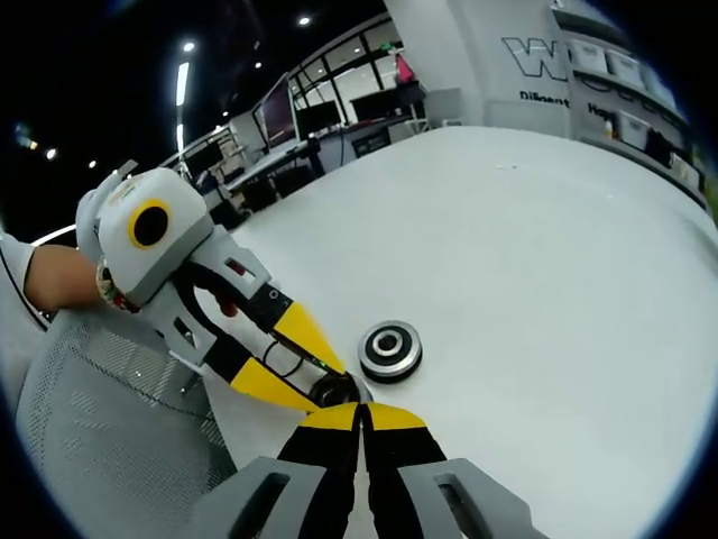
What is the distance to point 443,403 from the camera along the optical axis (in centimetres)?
13.0

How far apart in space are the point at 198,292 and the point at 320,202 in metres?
0.292

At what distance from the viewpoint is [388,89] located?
2.213 m

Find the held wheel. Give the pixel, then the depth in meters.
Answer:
[334,390], 0.137 meters

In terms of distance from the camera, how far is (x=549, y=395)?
0.104 meters

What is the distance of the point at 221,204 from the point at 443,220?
3.728 meters

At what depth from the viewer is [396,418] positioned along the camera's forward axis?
0.083 metres

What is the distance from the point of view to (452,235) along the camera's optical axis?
0.822ft

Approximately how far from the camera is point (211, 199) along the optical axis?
2.982 metres

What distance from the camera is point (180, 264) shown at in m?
0.121

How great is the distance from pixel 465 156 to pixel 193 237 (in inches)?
21.86

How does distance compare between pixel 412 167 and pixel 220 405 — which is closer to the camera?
pixel 220 405

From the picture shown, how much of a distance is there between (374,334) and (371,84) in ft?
12.788

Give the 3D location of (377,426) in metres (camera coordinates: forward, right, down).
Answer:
(0.078, 0.006, 0.053)

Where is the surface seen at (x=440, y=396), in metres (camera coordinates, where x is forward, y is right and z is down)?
(0.133, 0.050, 0.071)

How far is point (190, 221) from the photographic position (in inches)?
4.37

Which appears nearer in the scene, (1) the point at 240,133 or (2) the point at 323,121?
(2) the point at 323,121

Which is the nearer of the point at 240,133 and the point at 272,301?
the point at 272,301
